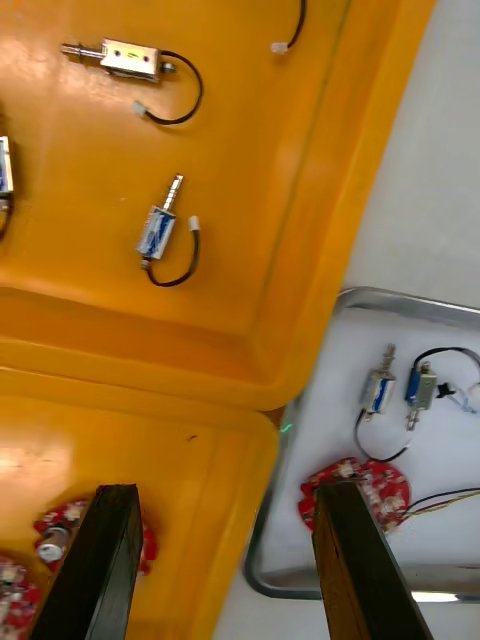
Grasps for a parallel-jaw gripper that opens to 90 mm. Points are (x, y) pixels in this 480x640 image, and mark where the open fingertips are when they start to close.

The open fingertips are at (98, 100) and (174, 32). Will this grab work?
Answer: Yes

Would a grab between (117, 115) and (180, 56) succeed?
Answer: No

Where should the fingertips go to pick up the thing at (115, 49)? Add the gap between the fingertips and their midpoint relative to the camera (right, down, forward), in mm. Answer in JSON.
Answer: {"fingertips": [[117, 97], [123, 26]], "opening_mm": 36, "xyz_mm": [-61, -139, 218]}

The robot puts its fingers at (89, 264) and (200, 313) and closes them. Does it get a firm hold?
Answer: No

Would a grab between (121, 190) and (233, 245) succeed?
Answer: Yes

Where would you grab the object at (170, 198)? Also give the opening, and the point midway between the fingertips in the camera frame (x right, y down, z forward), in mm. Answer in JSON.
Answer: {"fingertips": [[130, 214], [217, 250]], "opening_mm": 57, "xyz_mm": [-34, -48, 244]}

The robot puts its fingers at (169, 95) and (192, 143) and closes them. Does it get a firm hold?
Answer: Yes

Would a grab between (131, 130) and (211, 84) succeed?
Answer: Yes

